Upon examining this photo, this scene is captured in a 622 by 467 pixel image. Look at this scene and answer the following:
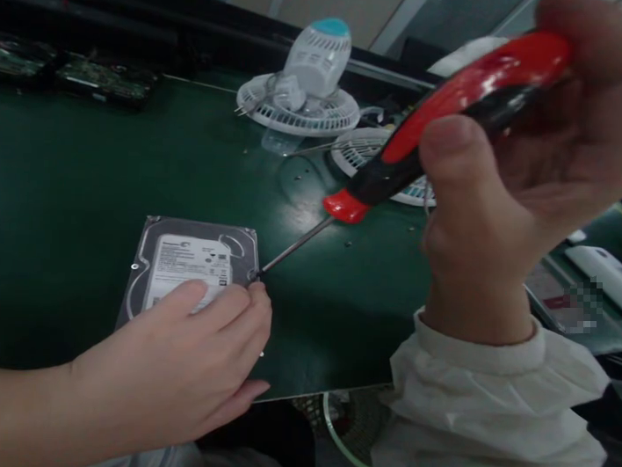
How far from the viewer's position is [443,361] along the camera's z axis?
0.208 meters

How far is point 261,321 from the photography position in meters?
0.166

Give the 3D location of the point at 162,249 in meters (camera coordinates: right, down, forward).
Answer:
(-0.118, 0.017, 0.198)

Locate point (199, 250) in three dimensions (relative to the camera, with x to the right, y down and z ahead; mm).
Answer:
(-93, 18, 215)

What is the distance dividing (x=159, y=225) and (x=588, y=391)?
0.996 feet

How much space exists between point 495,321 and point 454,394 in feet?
0.259

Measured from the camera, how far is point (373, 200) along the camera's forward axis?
157 mm

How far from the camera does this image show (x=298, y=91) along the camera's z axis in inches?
16.34

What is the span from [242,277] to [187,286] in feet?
0.273

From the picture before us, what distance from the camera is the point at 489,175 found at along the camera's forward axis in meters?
0.119

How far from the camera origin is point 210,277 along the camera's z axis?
20.3 cm

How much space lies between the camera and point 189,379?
11.7 centimetres

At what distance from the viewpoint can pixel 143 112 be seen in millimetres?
341

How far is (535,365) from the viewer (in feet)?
0.667

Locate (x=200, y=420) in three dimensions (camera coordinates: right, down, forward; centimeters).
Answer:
(-5.8, 13.3, 13.0)
